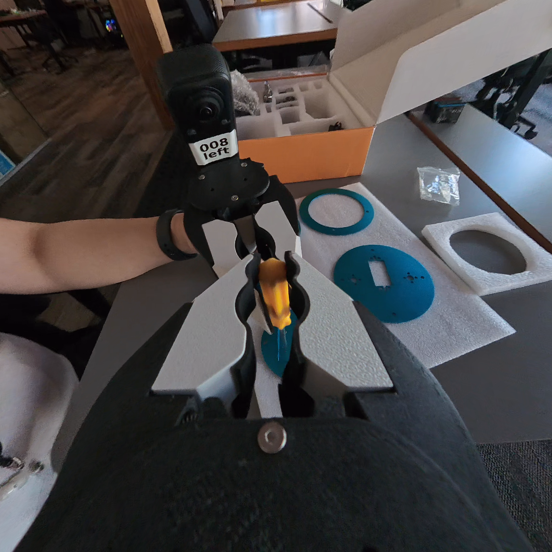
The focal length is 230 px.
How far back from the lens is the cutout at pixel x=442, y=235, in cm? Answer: about 32 centimeters
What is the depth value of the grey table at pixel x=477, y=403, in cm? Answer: about 21 centimeters
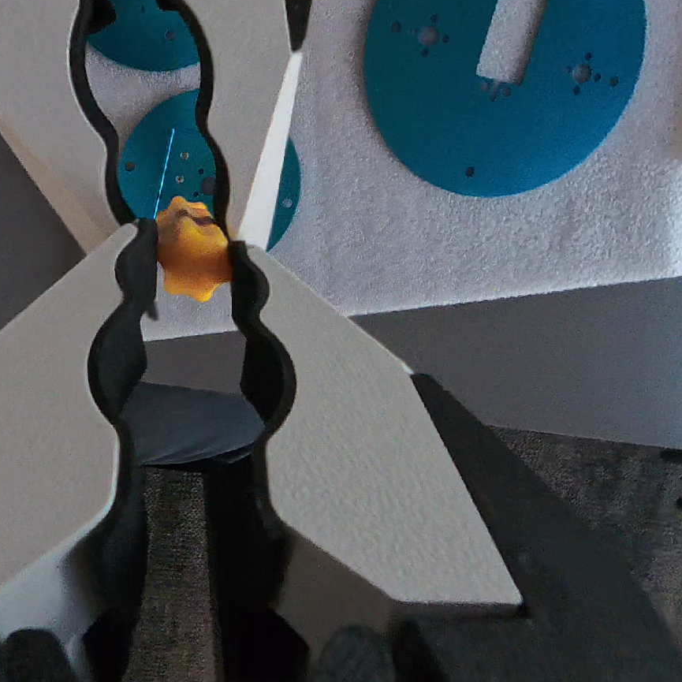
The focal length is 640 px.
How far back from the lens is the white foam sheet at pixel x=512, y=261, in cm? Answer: about 32 centimeters
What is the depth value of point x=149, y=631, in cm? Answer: about 118 centimeters
